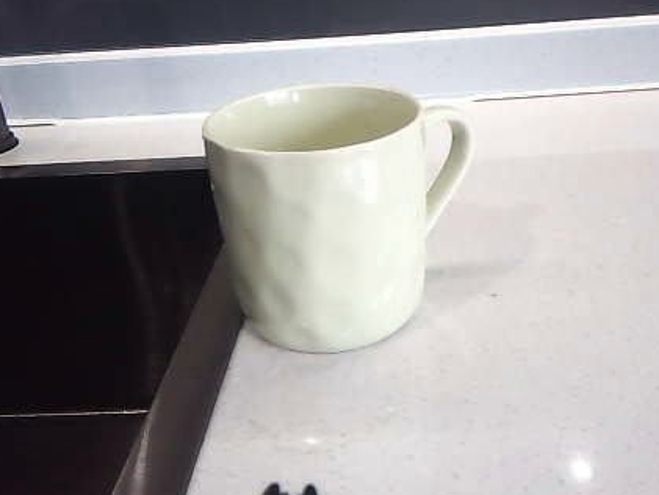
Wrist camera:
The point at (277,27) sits 588 millimetres from the camera.
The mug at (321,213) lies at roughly 262 millimetres from the camera.
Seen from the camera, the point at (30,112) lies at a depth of 618 millimetres.
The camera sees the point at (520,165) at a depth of 457 millimetres.
